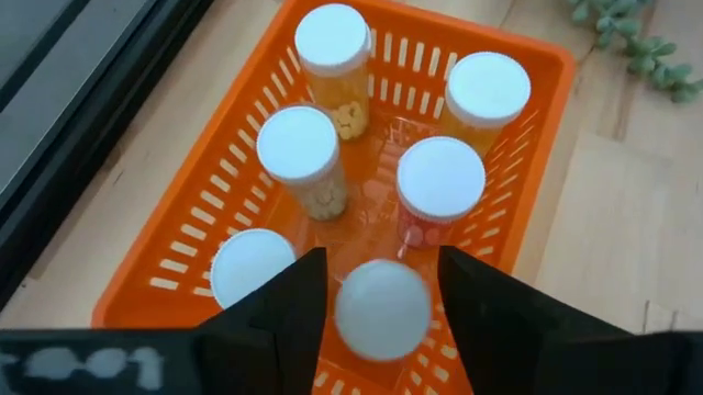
Estimate, in the real 3D scene, the distance from point x=90, y=223 to point x=448, y=228. Report lengths in cm. Roughly is fine. Write numbers in words.
Answer:
Eighteen centimetres.
depth from camera for point x=448, y=228
Report lengths in cm. Roughly is fine. Write numbers in words.
Answer:
Twelve centimetres.
Tell me by how much point x=43, y=252 is farther from the camera than point x=193, y=284. Report lengths in cm. Roughly is fine. Write numbers in words.
Answer:
Four centimetres.
